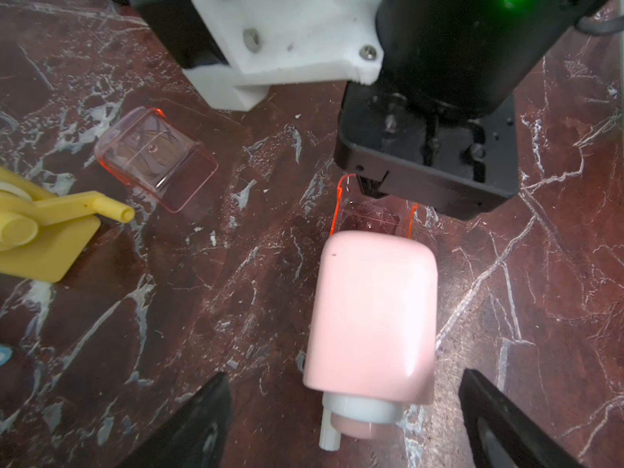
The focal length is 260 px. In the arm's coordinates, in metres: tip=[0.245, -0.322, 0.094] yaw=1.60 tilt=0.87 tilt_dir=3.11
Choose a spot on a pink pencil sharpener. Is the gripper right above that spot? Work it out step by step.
Pink pencil sharpener: at (373, 316)
Spot straight below the gripper: (346, 379)
Offset right in the image ≈ 0.012 m
Offset up in the image ≈ 0.022 m
Image right, in the arm's axes = (cos(yaw), sin(yaw)) = (cos(1.60), sin(1.60)) = (-0.029, 1.000)
Image up, in the arm's axes = (-sin(yaw), cos(yaw)) = (-1.000, -0.029)
Move = offset right × image right + offset up × image up = 0.012 × (-0.029, 1.000) + 0.022 × (-1.000, -0.029) = (-0.022, 0.011) m
Target = tip + move = (0.245, -0.322) + (-0.022, 0.011) = (0.223, -0.311) m
Length of the move = √((-0.022)² + 0.011²) = 0.025 m
Lined up (within 0.02 m)? 0.025 ≥ 0.02, so no
